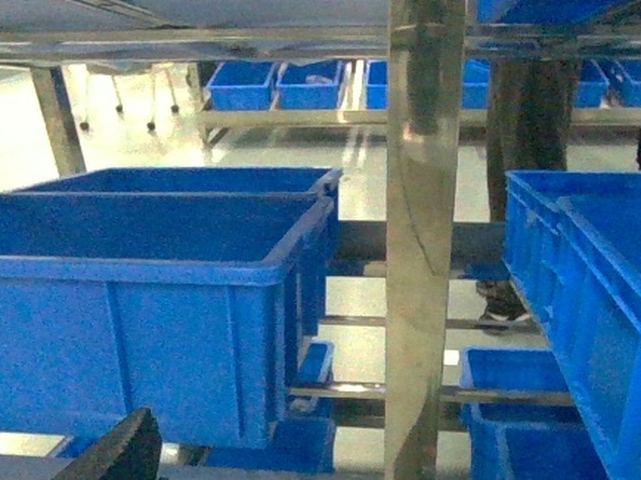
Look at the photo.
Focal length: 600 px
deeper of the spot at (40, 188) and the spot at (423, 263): the spot at (40, 188)
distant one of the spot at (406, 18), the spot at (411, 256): the spot at (411, 256)
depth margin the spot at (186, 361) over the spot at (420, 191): 16.3 centimetres
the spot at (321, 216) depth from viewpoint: 67.0 centimetres
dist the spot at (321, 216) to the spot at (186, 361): 24.2 centimetres
